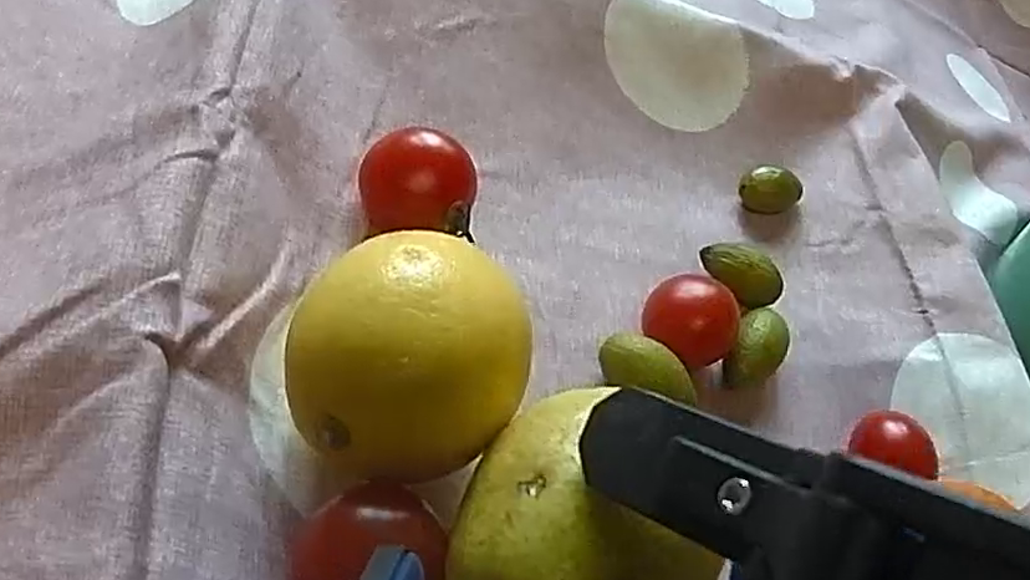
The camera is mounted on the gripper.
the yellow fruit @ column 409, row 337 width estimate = 1.9 in
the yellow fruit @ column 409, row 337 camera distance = 5.4 in
